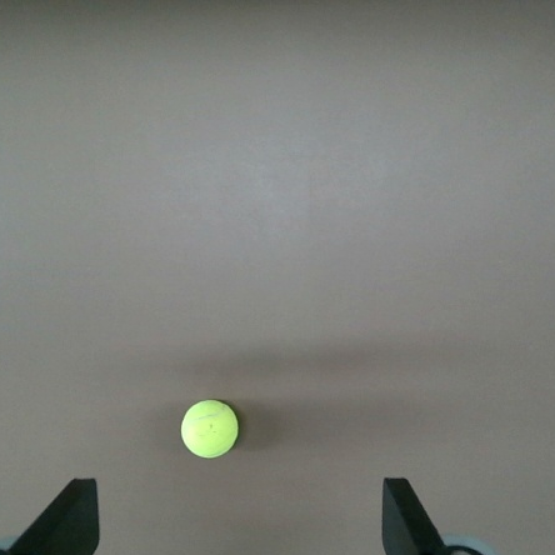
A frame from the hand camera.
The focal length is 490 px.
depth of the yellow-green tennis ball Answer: 20.7 inches.
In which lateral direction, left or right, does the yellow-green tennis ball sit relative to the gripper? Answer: Left.
